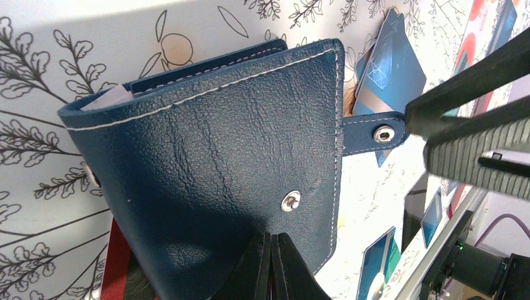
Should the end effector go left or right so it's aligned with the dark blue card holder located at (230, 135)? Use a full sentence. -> To reach the dark blue card holder located at (230, 135), the hand has to go left.
